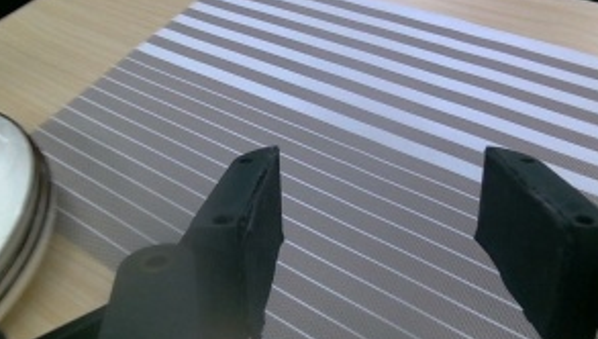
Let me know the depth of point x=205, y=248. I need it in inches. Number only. 2.9
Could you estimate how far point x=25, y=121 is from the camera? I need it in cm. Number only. 35.7
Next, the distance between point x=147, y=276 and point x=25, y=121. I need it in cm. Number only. 34.9
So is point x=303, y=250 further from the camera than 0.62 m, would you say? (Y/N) N.
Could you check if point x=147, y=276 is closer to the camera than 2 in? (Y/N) N.
